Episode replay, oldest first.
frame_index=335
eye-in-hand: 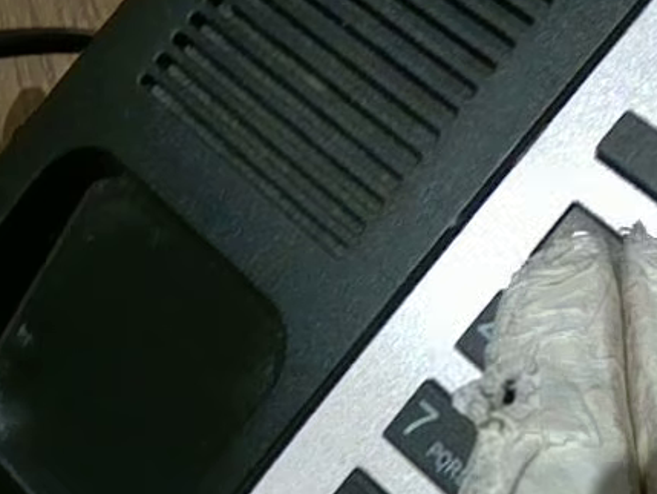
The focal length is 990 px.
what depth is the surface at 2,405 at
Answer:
17.7 cm
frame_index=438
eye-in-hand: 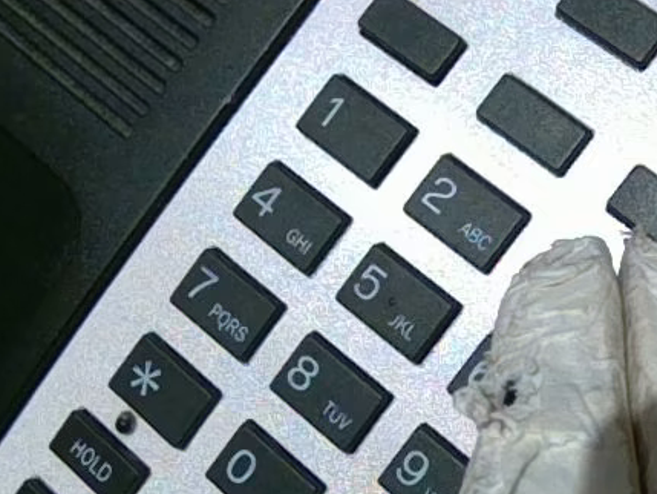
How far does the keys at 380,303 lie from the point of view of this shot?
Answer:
13.7 cm
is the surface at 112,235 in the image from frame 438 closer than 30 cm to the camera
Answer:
yes
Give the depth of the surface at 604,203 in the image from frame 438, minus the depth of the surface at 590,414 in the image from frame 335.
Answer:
4.3 cm
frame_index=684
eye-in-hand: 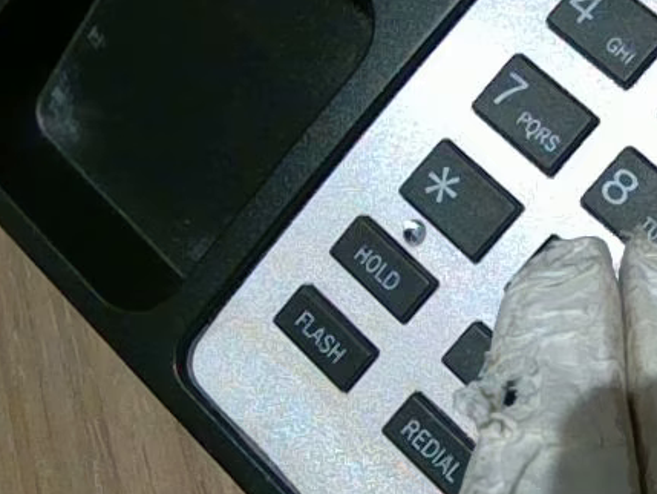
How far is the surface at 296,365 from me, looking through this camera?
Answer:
14.3 cm
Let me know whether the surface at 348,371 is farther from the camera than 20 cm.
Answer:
no
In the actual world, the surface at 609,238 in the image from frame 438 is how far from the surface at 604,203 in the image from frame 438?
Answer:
0.5 cm
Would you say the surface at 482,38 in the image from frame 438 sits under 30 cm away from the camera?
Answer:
yes
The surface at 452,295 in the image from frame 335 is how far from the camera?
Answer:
13.4 cm
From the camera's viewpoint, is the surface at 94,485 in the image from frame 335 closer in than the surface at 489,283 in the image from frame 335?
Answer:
no
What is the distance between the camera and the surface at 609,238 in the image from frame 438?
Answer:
12.6 cm
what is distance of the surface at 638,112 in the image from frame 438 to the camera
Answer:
12.8 cm
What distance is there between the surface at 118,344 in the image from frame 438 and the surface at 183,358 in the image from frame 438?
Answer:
1.1 cm
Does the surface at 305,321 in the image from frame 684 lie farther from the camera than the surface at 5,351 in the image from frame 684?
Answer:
no
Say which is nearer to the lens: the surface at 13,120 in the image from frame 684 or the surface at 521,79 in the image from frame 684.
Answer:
the surface at 521,79 in the image from frame 684
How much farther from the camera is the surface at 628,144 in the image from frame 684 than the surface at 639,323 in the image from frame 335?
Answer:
3.2 cm
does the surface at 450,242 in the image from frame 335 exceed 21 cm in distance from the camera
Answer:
no
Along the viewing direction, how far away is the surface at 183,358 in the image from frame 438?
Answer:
14.8 cm
